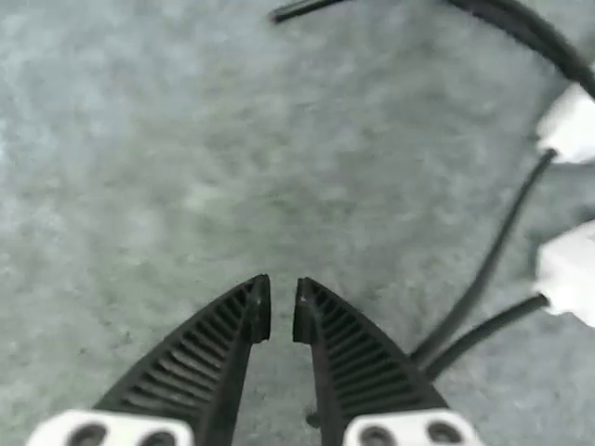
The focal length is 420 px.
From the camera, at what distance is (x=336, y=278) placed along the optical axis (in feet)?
0.479

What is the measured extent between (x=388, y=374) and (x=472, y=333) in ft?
0.253

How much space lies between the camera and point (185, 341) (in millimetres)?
96

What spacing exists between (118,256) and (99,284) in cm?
1.1

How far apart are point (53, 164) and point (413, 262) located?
0.123 m

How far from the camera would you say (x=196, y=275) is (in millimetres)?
139

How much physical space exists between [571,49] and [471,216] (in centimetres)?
7.1

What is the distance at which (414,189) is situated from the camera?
0.485ft

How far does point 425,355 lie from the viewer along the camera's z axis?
0.153 meters

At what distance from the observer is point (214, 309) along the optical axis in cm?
10.8

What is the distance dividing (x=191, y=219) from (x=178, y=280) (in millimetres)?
20

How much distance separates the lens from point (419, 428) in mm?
74

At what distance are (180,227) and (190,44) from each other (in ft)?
0.193

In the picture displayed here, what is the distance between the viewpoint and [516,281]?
156 mm

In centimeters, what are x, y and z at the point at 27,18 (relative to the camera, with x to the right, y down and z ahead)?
(-8.5, -6.3, 12.7)

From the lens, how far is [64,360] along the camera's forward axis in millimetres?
134

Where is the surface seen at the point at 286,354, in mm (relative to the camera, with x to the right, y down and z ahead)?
(-7, 45, 145)

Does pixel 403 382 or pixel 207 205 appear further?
pixel 207 205

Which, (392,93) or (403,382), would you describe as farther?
(392,93)

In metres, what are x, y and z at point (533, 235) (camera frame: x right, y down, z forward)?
(0.083, 0.005, 0.155)
